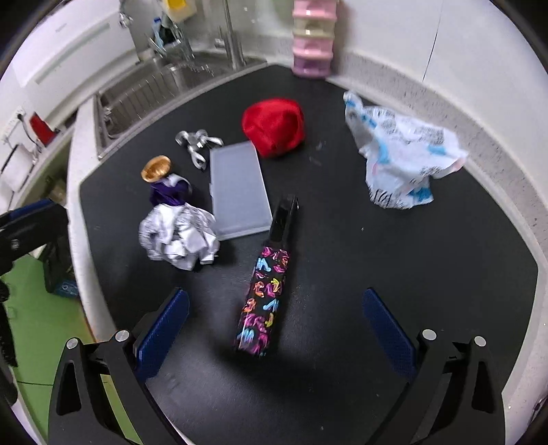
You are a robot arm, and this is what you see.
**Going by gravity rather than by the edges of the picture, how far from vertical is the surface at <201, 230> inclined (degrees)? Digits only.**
40

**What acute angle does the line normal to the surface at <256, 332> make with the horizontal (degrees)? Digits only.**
84

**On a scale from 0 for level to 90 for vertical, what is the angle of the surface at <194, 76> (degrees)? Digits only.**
82

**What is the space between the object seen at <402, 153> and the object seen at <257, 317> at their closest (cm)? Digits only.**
6.1

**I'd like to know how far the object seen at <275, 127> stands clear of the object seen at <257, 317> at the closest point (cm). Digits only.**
5.0

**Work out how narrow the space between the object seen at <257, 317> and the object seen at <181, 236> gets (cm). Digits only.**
3.2

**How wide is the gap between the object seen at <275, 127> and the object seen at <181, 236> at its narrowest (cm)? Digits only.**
8.2

